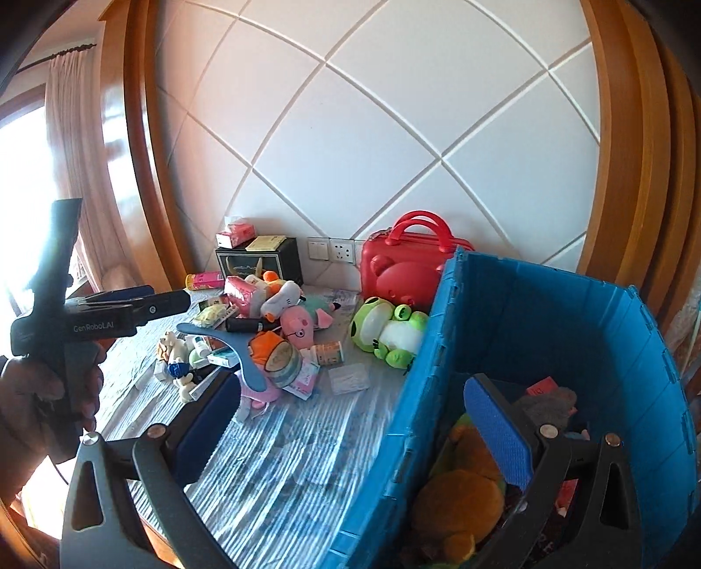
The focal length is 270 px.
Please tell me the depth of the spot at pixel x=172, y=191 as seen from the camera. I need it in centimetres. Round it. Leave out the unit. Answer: 92
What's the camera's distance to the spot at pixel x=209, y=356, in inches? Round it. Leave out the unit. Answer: 23
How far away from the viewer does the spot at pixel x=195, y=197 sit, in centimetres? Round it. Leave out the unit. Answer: 94
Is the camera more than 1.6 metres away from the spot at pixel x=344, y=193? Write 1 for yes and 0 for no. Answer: 0
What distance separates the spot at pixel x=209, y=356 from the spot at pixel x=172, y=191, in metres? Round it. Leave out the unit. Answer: 0.81
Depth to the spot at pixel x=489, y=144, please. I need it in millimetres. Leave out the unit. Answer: 538
